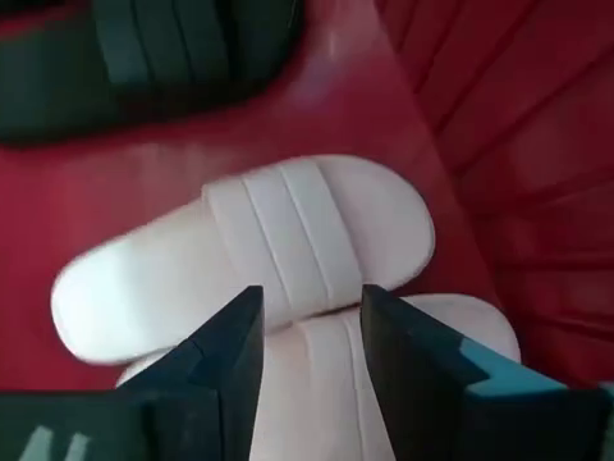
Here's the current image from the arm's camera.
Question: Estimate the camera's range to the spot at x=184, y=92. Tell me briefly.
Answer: Roughly 0.268 m.

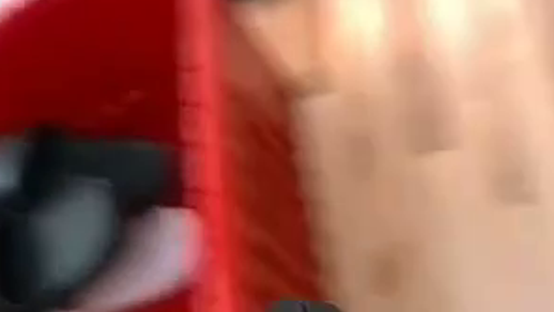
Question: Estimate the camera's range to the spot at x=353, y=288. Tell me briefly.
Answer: Roughly 0.482 m.

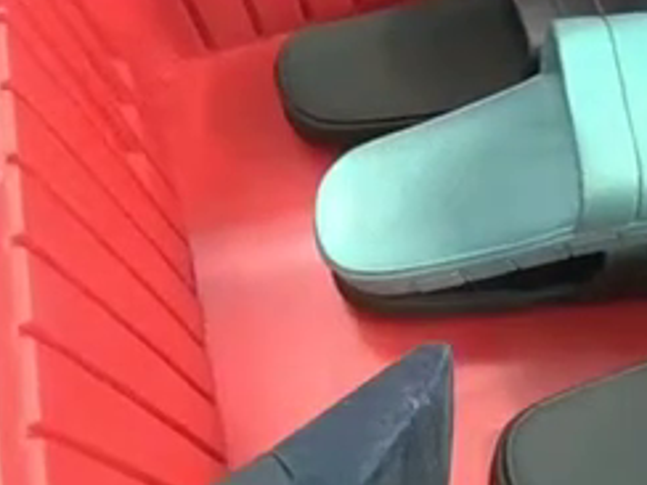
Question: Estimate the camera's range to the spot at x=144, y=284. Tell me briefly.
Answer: Roughly 0.418 m.

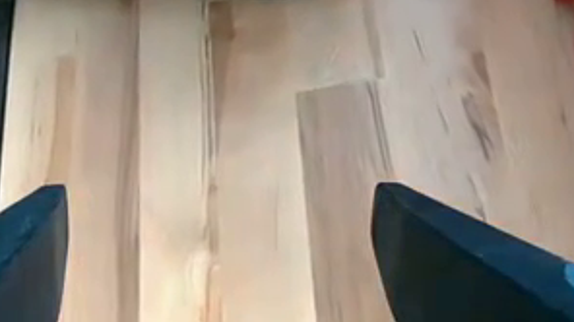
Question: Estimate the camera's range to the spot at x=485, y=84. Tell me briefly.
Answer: Roughly 0.298 m.

